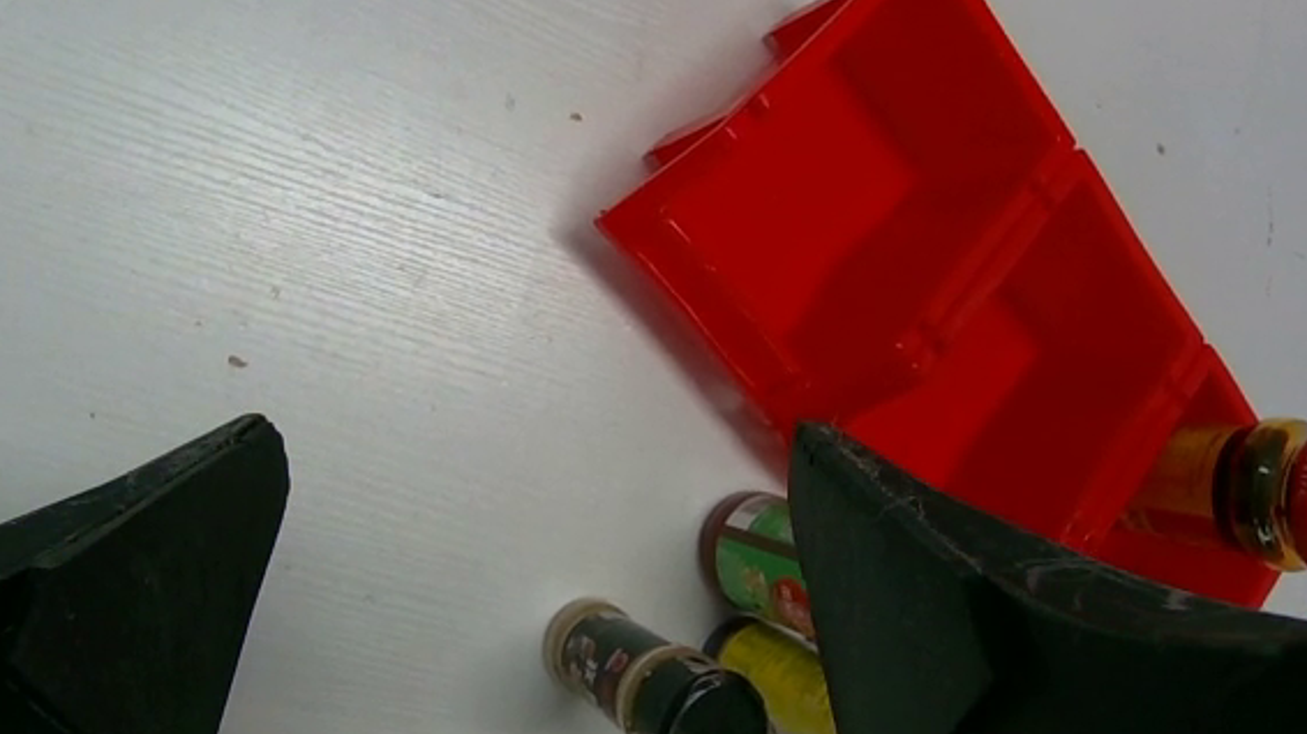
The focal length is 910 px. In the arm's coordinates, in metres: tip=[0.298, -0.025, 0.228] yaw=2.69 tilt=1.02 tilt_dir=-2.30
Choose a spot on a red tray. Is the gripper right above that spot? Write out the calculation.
Red tray: pixel (890, 238)
Going straight down, the gripper lands at: (321, 421)
Gap right in the image ~ 0.253 m
Gap up in the image ~ 0.084 m
Image right, in the arm's axes = (cos(yaw), sin(yaw)) = (cos(2.69), sin(2.69)) = (-0.900, 0.436)
Image up, in the arm's axes = (-sin(yaw), cos(yaw)) = (-0.436, -0.900)
Move = gap right * image right + gap up * image up = 0.253 * (-0.900, 0.436) + 0.084 * (-0.436, -0.900) = (-0.264, 0.035) m
New position = tip + move = (0.298, -0.025) + (-0.264, 0.035) = (0.034, 0.010) m
Length of the move = sqrt((-0.264)**2 + 0.035**2) = 0.266 m
Lined up (within 0.02 m)? 0.266 >= 0.02, so no
